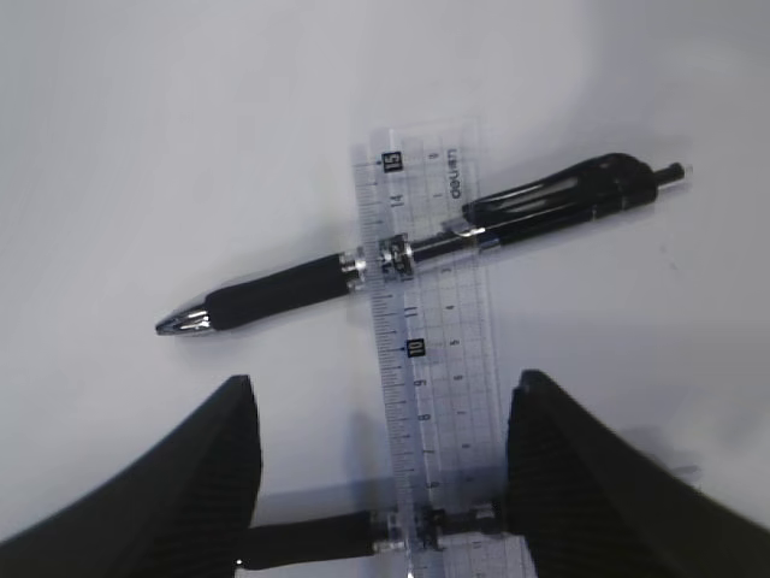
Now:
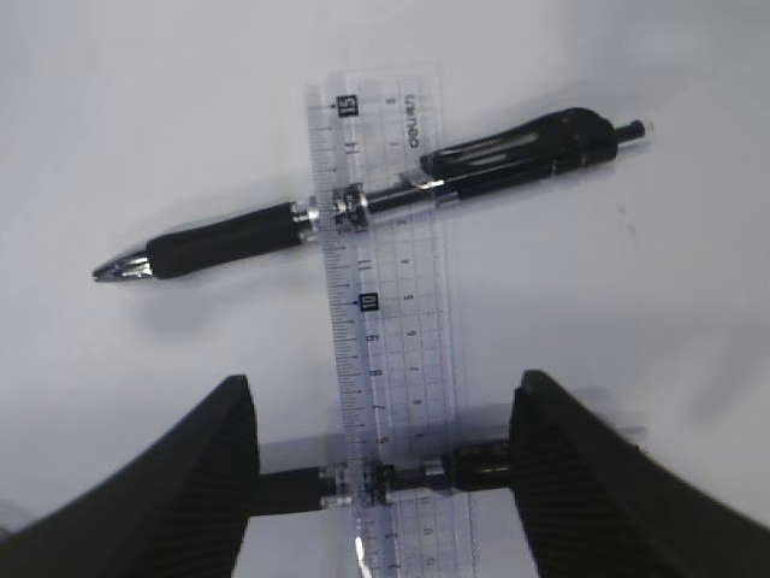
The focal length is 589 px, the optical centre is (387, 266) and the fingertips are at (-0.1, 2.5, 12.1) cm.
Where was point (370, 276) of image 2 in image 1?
[416, 322]
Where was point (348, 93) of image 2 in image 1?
[392, 149]
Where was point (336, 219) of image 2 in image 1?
[382, 269]
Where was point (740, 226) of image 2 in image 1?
out of view
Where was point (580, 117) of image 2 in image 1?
[619, 162]
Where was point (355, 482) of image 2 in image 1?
[407, 527]
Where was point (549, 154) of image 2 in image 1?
[588, 199]
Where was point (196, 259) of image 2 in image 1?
[251, 310]
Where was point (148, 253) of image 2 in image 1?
[207, 306]
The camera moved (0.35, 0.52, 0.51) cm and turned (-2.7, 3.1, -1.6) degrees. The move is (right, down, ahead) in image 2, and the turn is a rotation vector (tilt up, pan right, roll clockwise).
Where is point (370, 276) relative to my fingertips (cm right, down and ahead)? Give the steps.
Same point in image 1: (416, 322)
Lens distortion: small
Corrected for the turn = (416, 322) rotated by (2.7, -3.1, 1.6) degrees = (383, 294)
Disparity in y = 294 - 276 = 18 px
Pixels from centre = 294 - 266 = 28 px
Depth = (focal length * move down - pixels from centre * move ahead) / disparity = (589 * 0.52 - 28 * 0.51) / 18 = (306.28 - 14.28) / 18 = 292 / 18 = 16.2 cm
Right of the camera = (x - centre x) * depth / focal length = (370 - 387) * 16.2 / 589 = -0.5 cm
Down from the camera = (y - centre y) * depth / focal length = (276 - 266) * 16.2 / 589 = 0.3 cm
From the fingertips = (right, down, depth) - fingertips = (-0.5, 0.3, 16.2) - (-0.1, 2.5, 12.1) = (-0.4, -2.2, 4.1) cm
Would closing now pinch that exact spot? no
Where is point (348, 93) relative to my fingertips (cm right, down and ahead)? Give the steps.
Same point in image 1: (392, 149)
Lens distortion: small
Corrected for the turn = (392, 149) rotated by (2.7, -3.1, 1.6) degrees = (364, 119)
Disparity in y = 119 - 93 = 26 px
Pixels from centre = 119 - 266 = -147 px
Depth = (focal length * move down - pixels from centre * move ahead) / disparity = (589 * 0.52 - (-147) * 0.51) / 26 = (306.28 - (-74.97)) / 26 = 381.25 / 26 = 14.7 cm
Right of the camera = (x - centre x) * depth / focal length = (348 - 387) * 14.7 / 589 = -1.0 cm
Down from the camera = (y - centre y) * depth / focal length = (93 - 266) * 14.7 / 589 = -4.3 cm
From the fingertips = (right, down, depth) - fingertips = (-1.0, -4.3, 14.7) - (-0.1, 2.5, 12.1) = (-0.9, -6.8, 2.6) cm
Would closing now pinch that exact spot? no
